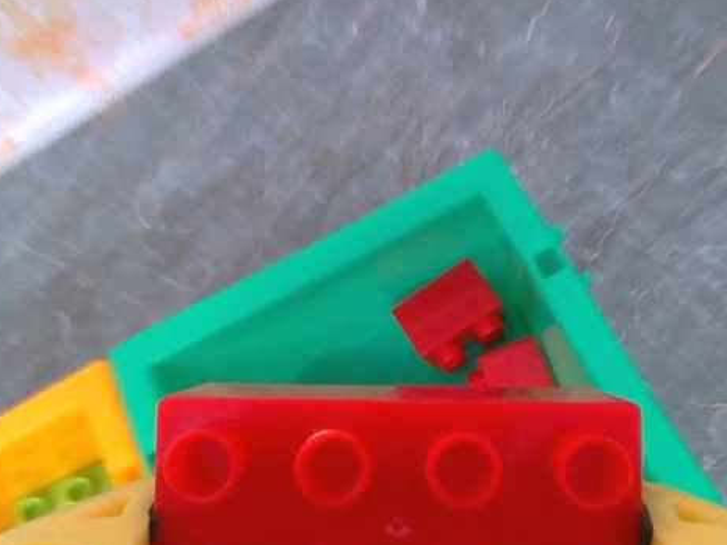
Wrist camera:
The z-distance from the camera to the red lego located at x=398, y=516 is 70 mm.
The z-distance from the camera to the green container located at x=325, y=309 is 180 mm.
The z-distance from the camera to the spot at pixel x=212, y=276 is 262 mm.
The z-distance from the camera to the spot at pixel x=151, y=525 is 76 mm.
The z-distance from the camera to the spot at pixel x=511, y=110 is 250 mm.
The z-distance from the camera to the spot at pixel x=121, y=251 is 277 mm.
